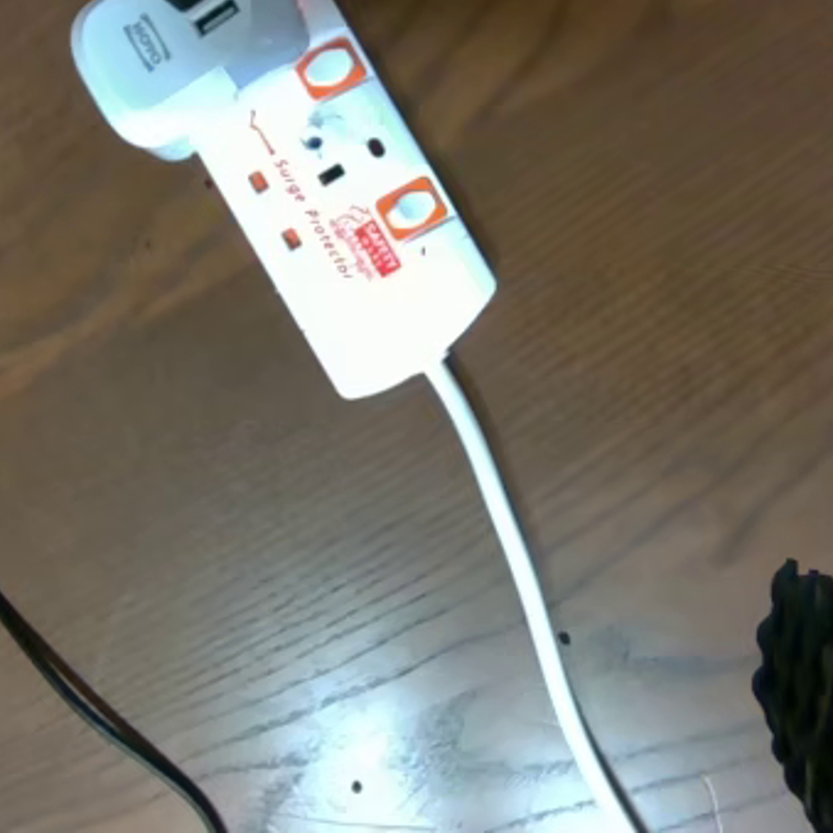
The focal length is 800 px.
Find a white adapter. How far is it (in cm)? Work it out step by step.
Pixel: (234, 79)
Opposite edges: (185, 1), (409, 377)
Apparent size = sqrt((409 - 185)^2 + (377 - 1)^2) = 438 px
Real size ≈ 13.4 cm
Depth = focal length * real size / apparent size = 800 * 13.4 / 438 = 24.5 cm
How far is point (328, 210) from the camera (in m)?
0.266
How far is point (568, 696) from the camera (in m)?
0.292
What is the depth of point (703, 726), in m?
0.291
